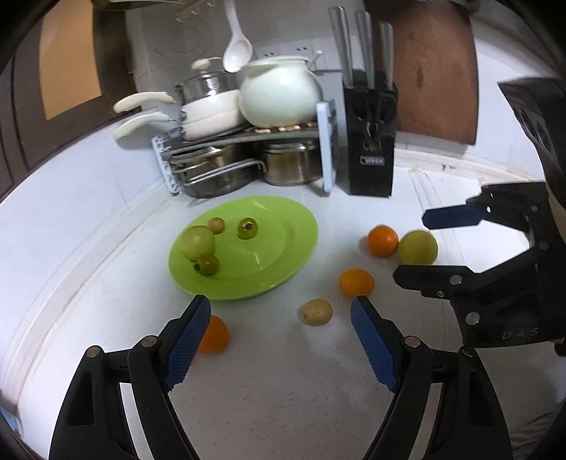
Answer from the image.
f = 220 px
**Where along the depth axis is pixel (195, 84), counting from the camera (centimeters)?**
34.0 centimeters

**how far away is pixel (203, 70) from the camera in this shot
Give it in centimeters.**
35.1 centimeters

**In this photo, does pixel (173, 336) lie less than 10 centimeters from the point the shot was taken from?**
yes

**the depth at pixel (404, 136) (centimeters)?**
42.9 centimeters

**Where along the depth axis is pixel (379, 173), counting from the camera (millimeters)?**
341 millimeters

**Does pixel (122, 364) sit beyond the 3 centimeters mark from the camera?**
yes

